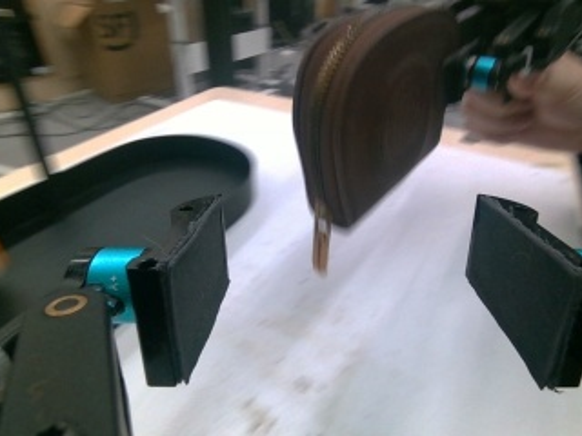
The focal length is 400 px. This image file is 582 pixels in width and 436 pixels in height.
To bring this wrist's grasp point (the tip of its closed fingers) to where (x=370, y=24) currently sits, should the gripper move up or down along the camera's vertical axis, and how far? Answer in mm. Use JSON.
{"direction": "up", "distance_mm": 86}

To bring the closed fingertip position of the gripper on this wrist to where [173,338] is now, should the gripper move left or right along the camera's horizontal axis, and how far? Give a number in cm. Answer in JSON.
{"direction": "left", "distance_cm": 3.8}

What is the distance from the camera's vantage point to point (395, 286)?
287 millimetres

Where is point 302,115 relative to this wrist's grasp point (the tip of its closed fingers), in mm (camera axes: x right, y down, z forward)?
(-11, -49, 46)

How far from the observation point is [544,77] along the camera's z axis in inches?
10.01

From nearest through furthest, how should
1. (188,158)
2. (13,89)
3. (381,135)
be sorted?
(381,135) → (13,89) → (188,158)

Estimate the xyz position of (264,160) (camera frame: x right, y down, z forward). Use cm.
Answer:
(-2.9, -6.5, 45.3)

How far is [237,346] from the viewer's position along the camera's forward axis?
24.5cm

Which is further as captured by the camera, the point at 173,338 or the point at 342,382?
the point at 342,382

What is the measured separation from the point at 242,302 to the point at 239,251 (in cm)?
5.6

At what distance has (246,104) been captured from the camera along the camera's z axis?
61.6cm

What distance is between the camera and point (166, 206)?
1.222 feet

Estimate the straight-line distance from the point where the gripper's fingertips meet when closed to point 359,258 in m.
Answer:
0.205

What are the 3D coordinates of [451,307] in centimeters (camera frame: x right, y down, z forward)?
(11.3, 6.3, 27.0)

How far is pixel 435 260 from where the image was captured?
1.022 ft

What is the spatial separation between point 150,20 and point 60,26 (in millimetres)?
473

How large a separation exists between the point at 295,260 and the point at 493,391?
0.524 ft

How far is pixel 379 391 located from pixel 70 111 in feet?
8.440

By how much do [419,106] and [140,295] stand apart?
0.166 m

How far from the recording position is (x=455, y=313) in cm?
26.5

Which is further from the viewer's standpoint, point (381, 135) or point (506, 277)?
point (381, 135)

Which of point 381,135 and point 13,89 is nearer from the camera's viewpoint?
point 381,135

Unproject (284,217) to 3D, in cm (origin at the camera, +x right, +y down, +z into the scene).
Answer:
(-0.5, -0.1, 36.0)

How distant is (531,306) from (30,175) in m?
0.509

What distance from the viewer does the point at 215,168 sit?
42.6 cm

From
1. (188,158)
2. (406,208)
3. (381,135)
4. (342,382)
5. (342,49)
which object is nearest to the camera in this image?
(342,49)

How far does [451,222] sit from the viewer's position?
35.4cm
